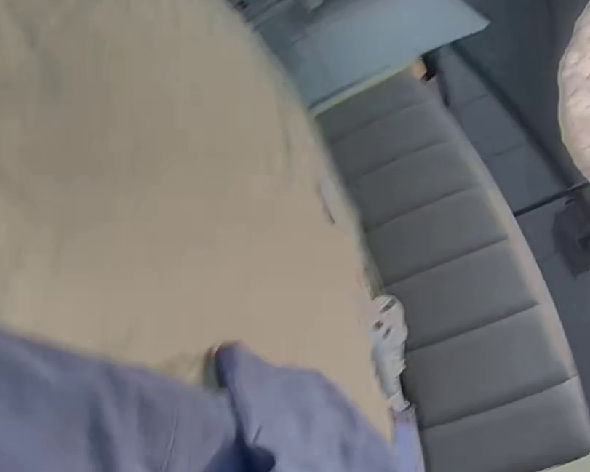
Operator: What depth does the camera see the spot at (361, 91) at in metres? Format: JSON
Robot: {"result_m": 1.249}
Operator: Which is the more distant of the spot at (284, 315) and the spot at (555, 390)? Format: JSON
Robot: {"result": "spot at (555, 390)"}
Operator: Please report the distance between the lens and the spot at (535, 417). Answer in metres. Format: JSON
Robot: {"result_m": 0.676}
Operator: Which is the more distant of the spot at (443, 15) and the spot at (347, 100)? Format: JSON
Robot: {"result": "spot at (443, 15)"}
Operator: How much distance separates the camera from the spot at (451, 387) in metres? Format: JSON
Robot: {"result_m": 0.767}
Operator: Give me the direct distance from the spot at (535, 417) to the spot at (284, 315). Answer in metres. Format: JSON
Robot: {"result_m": 0.650}
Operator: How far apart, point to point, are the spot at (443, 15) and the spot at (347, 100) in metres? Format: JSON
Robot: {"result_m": 2.226}
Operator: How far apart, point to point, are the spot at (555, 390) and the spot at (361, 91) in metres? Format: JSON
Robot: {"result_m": 0.969}
